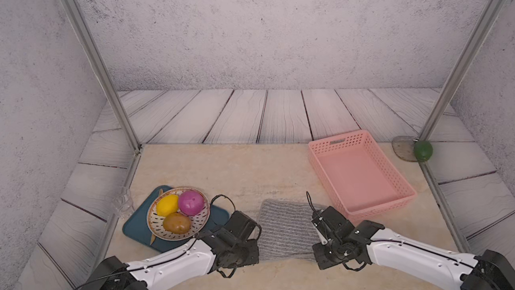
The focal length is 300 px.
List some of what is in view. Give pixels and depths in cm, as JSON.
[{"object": "grey round coaster", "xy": [404, 147], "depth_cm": 122.9}, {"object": "green ball", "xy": [423, 150], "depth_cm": 116.4}, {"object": "purple ball fruit", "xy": [191, 202], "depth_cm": 97.5}, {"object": "brown potato fruit", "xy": [178, 223], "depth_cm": 94.0}, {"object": "yellow lemon", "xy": [168, 204], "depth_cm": 99.7}, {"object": "teal rubber mat", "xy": [137, 226], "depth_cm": 99.1}]
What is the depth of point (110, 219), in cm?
106.8
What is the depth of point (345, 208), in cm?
94.2
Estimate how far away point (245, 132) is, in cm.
122.7
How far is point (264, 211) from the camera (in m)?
1.025
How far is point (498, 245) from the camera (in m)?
0.876
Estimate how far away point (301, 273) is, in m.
0.893
